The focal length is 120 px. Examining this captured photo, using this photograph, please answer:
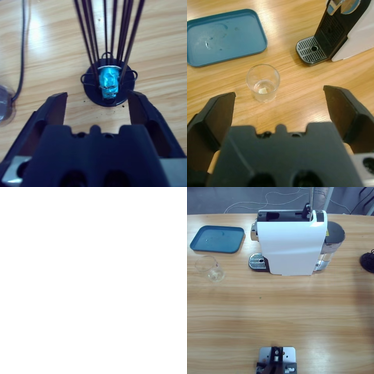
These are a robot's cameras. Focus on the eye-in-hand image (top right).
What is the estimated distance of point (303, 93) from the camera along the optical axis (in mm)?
334

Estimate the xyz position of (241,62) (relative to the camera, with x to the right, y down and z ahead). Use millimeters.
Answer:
(-117, -90, 345)

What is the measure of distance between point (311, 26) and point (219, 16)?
0.998ft

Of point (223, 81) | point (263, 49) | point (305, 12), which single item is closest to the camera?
point (223, 81)

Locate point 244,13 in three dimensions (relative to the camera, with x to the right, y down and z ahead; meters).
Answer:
(-0.119, -0.265, 0.396)

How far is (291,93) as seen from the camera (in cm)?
33.0

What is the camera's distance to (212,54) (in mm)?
342

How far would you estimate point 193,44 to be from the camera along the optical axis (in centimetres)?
34.7

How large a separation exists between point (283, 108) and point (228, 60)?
0.703ft

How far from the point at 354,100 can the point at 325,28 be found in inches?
11.69

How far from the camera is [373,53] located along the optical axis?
402mm

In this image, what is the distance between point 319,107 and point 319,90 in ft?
0.168

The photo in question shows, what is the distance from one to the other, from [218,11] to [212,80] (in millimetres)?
247

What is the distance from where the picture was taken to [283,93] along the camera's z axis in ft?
1.078

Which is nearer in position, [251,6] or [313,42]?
[313,42]

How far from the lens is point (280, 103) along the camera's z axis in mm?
318

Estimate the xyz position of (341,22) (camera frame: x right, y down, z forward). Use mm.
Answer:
(133, -153, 262)

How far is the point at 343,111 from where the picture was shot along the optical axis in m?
0.087

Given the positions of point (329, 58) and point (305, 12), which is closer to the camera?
point (329, 58)

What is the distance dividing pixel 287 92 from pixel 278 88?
2.7 cm

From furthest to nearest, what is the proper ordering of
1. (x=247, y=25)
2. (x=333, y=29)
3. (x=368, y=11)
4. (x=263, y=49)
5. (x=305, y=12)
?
(x=305, y=12) → (x=247, y=25) → (x=263, y=49) → (x=333, y=29) → (x=368, y=11)

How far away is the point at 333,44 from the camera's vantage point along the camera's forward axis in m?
0.312

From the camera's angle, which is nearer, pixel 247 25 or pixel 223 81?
pixel 223 81
